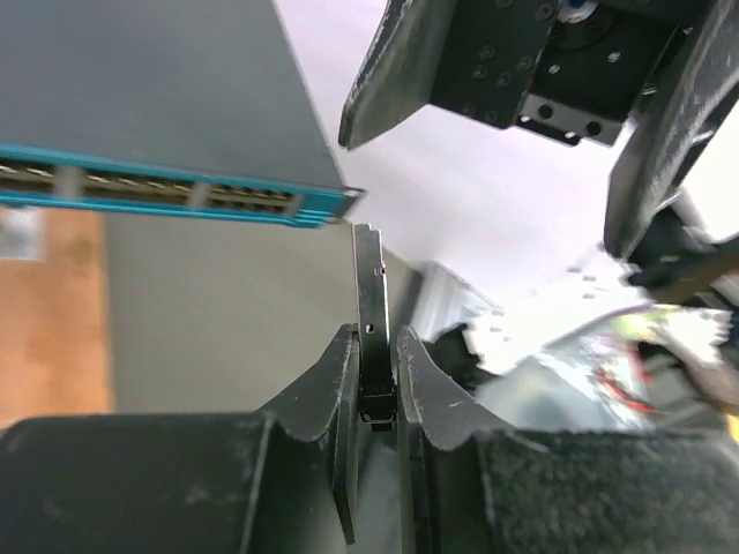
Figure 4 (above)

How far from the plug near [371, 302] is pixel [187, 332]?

46.3 cm

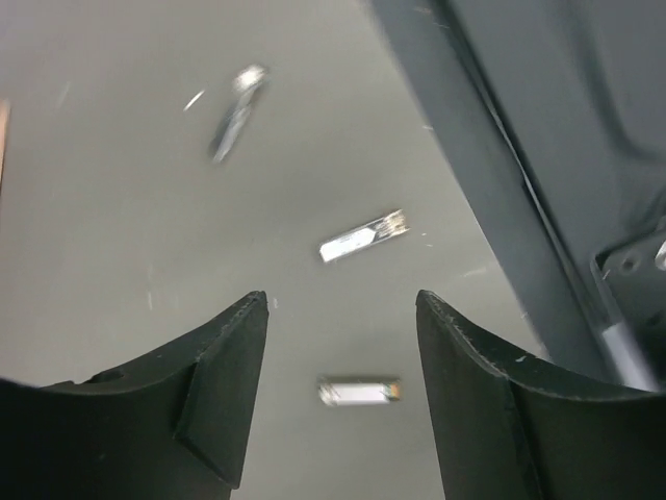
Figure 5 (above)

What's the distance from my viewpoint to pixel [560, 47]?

22.1 cm

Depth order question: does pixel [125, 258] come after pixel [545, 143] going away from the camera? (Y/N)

Y

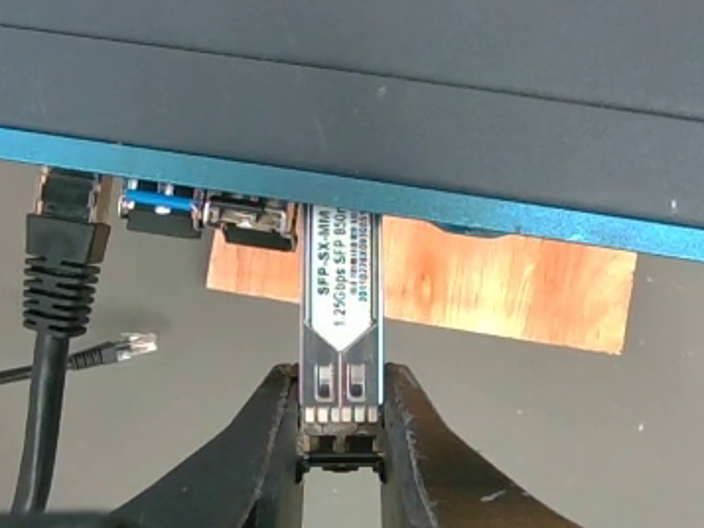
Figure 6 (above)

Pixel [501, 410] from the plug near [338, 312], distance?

30.8 cm

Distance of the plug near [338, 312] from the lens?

12.6 cm

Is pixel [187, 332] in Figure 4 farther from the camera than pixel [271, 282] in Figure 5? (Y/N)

Y

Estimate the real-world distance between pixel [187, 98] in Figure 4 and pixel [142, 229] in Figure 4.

34.8 cm

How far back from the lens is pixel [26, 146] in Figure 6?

11.9 cm

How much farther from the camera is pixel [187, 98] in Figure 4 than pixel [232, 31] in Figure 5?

4.1 cm

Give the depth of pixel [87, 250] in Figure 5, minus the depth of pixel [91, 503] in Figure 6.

-12.3 cm

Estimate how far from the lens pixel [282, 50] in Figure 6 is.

11.7 cm

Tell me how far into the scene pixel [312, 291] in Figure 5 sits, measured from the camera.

27.5 cm

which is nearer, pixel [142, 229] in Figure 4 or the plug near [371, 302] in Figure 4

the plug near [371, 302] in Figure 4

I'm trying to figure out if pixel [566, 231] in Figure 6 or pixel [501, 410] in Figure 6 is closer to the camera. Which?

pixel [566, 231] in Figure 6

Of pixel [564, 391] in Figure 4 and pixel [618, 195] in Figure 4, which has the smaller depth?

pixel [618, 195] in Figure 4

